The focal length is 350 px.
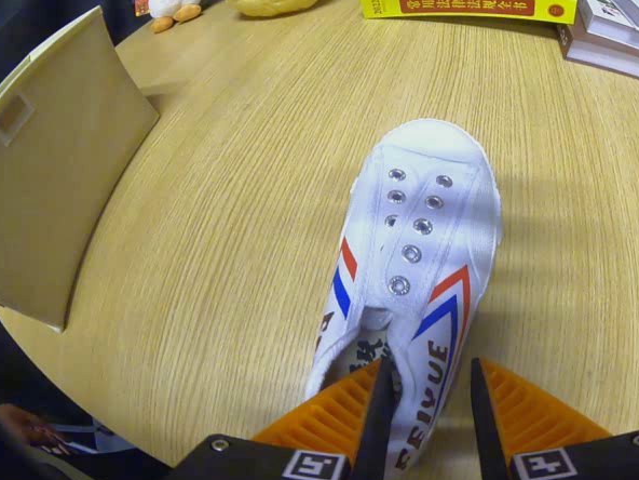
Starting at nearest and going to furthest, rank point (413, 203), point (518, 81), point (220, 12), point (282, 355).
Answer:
point (413, 203), point (282, 355), point (518, 81), point (220, 12)

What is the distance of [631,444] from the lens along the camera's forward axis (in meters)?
0.05

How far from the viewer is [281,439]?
0.10 m

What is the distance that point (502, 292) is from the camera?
19.4cm

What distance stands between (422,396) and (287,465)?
0.08 m

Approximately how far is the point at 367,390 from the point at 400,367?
0.02 metres

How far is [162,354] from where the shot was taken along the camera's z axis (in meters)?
0.24

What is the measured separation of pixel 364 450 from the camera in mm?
87

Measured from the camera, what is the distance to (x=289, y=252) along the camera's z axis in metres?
0.25

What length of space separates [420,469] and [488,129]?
0.29m

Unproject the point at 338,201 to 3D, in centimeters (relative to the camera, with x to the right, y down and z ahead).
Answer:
(1.3, -3.1, 25.5)

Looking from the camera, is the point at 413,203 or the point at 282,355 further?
the point at 282,355

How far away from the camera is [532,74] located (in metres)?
0.26

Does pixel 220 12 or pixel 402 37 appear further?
pixel 220 12

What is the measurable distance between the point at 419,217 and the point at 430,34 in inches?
12.22

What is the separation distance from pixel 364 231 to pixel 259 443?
115mm

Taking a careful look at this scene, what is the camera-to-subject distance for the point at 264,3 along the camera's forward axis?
0.39 m

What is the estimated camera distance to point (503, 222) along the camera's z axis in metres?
0.21

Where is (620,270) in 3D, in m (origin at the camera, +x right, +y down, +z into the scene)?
(0.195, 0.028, 0.173)

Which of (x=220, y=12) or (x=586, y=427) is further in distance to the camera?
(x=220, y=12)

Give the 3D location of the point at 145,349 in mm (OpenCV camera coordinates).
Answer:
(-145, 96, 245)

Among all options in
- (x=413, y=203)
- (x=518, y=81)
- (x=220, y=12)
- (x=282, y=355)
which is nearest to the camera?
(x=413, y=203)

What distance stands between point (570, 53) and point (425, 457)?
43.1 centimetres
